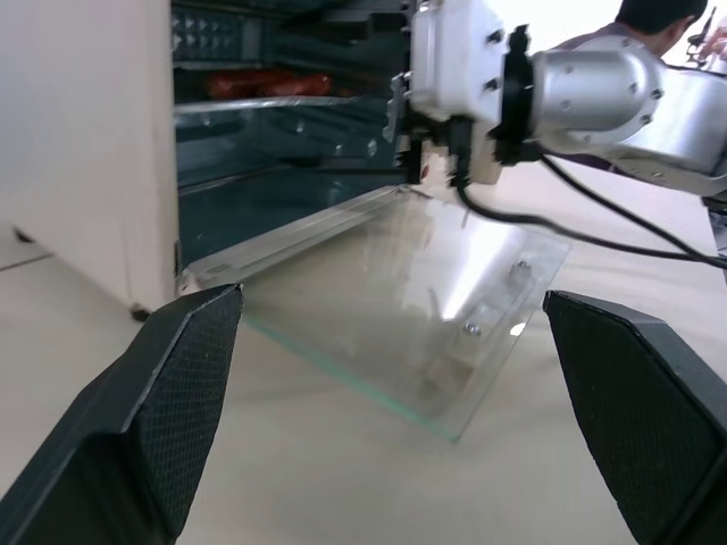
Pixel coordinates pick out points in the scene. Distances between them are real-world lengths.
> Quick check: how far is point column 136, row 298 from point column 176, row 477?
18.9 cm
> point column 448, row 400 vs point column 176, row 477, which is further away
Point column 448, row 400
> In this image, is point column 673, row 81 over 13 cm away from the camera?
Yes
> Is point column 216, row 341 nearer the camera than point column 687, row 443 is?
No
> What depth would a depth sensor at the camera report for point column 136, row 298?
23.2 cm
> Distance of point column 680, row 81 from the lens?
23.6 cm
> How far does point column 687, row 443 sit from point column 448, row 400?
17.2 cm
